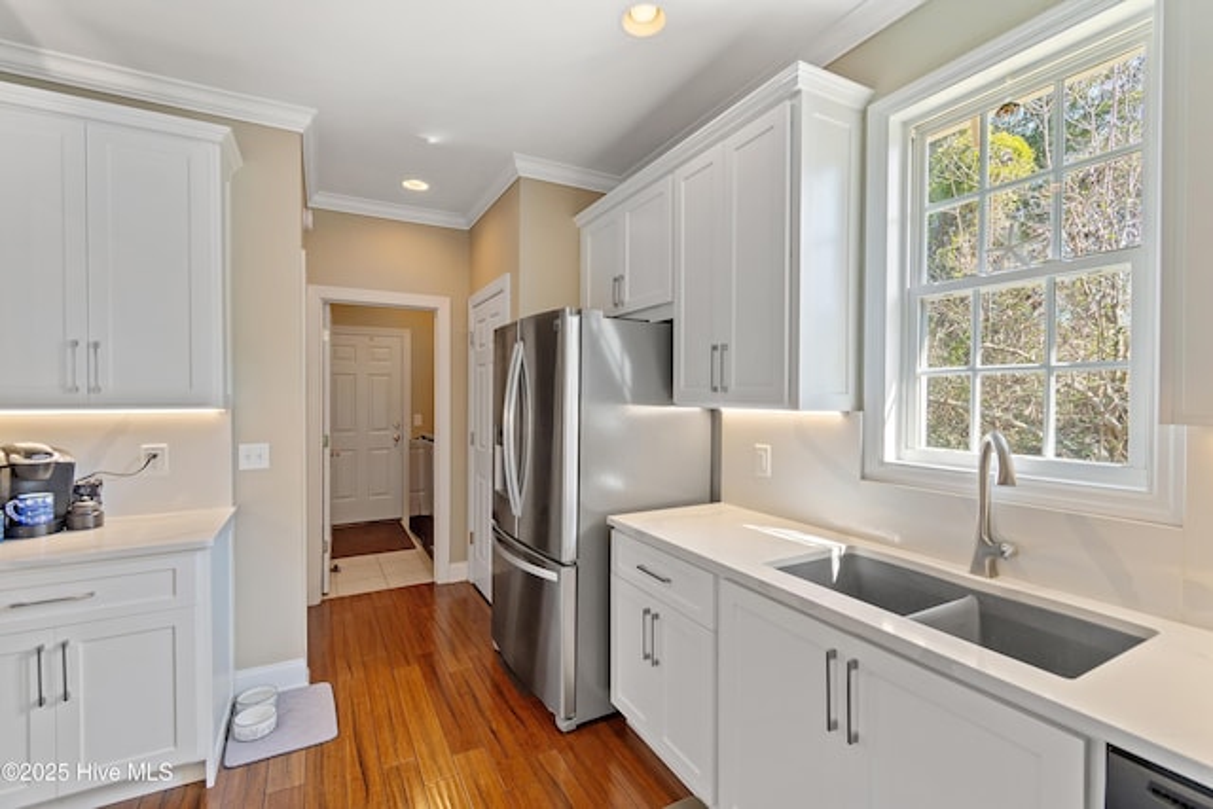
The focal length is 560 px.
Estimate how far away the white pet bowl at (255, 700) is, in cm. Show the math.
Opposite edges: (233, 703), (278, 692)
Real span: about 20.3 cm
Span in the image = sqrt((278 - 233)^2 + (703 - 692)^2) = 46 px
Distance from the camera = focal length * real span / span in the image = 560 * 20.3 / 46 = 247.1 cm
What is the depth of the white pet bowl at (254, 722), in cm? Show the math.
Opposite edges: (231, 722), (277, 722)
Real span: about 18.8 cm
Span in the image = 277 - 231 = 46 px
Distance from the camera = focal length * real span / span in the image = 560 * 18.8 / 46 = 228.9 cm
